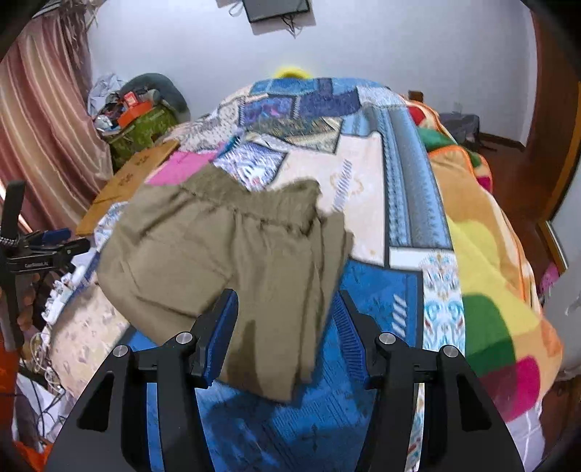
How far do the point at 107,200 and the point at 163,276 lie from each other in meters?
0.754

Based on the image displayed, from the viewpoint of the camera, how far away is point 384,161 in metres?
0.344

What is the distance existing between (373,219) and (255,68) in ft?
4.984

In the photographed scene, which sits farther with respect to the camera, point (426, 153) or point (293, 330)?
point (426, 153)

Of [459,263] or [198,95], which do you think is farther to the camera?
[198,95]

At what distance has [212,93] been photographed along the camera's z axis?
1370 millimetres

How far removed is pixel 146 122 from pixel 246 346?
67.41 inches

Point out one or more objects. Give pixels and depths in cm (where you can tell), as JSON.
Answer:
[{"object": "patchwork bedspread", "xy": [367, 189], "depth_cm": 31.3}, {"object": "olive-khaki pants", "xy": [232, 254], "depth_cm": 18.4}, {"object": "cluttered green bag", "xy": [142, 127], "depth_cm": 119.4}, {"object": "striped curtain", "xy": [40, 120]}, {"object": "orange-yellow blanket", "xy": [483, 247]}]

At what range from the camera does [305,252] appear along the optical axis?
0.188 m

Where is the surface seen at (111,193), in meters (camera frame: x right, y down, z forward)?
(-0.667, -0.182, 0.667)

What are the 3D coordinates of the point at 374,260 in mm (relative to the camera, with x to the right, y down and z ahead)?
(94, 21, 221)

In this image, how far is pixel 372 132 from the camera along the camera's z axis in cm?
39.1

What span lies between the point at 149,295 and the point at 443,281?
0.890ft

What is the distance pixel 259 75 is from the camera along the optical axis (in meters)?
1.247

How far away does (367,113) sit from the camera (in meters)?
0.434

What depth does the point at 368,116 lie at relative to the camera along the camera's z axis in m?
0.425

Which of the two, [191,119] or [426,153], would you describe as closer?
[426,153]

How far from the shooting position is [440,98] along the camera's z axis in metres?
1.092
